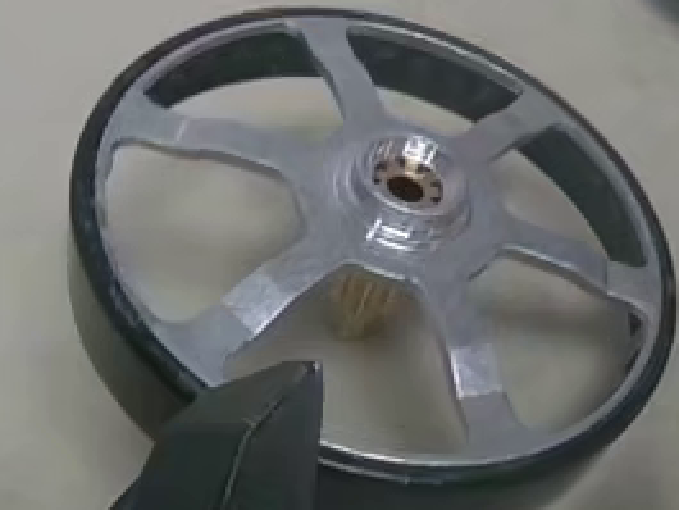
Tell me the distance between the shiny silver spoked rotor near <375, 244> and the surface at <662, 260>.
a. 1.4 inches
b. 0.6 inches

a

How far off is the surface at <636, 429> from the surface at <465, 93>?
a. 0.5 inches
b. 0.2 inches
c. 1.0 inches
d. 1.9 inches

d

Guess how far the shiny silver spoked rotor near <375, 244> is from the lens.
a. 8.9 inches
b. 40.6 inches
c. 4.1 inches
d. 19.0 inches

c

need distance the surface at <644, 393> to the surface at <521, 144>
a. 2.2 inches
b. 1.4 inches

b

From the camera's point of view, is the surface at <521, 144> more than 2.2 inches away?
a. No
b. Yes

b

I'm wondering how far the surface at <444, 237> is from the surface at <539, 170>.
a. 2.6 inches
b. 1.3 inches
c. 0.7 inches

b

